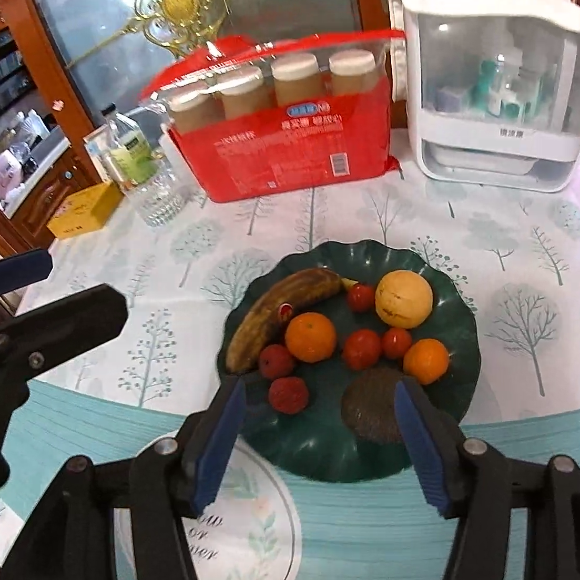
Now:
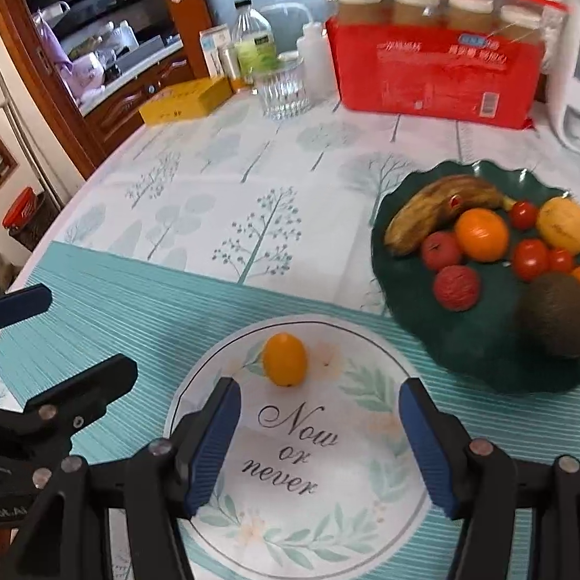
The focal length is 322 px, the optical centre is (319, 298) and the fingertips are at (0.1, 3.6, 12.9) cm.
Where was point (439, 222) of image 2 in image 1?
[271, 335]
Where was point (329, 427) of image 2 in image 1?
[216, 512]
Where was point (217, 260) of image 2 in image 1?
[122, 387]
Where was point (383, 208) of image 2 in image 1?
[226, 328]
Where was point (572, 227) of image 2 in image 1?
[402, 307]
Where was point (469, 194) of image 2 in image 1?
[300, 296]
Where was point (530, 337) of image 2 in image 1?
[354, 430]
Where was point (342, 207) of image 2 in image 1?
[206, 322]
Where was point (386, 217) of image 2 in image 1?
[227, 339]
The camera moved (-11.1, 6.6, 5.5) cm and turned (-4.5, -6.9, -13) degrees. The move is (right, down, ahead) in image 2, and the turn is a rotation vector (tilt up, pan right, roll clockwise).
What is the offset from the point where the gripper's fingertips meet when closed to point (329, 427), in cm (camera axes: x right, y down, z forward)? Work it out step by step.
Same point in image 1: (216, 512)
Lens distortion: too large to triangulate
Depth ~ 20.6 cm
Right of the camera ~ 0.7 cm
Down from the camera ~ 8.7 cm
Offset = (right, down, depth) - fingertips = (0.7, 8.7, 20.6) - (0.1, 3.6, 12.9) = (0.6, 5.1, 7.7) cm
Would closing now pinch that exact spot? no
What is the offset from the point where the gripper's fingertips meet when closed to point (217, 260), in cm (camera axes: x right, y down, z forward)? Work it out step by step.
Same point in image 1: (122, 387)
Lens distortion: too large to triangulate
Depth ~ 29.9 cm
Right of the camera ~ -9.8 cm
Down from the camera ~ -3.8 cm
Offset = (right, down, depth) - fingertips = (-9.8, -3.8, 29.9) - (0.1, 3.6, 12.9) = (-9.9, -7.4, 17.0) cm
Would closing now pinch that exact spot? no
